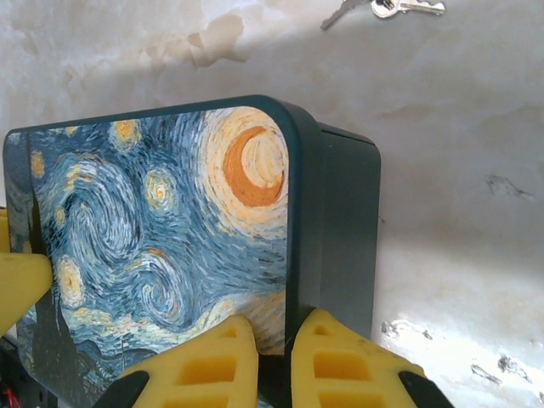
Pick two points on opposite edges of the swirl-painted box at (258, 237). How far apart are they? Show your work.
Actual size ≈ 14.2 cm
Opposite edges: (53, 267), (377, 221)
Apparent size = √((377 − 53)² + (267 − 221)²) = 327 px
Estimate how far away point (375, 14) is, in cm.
14.6
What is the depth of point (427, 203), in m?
0.14
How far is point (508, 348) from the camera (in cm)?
13.2
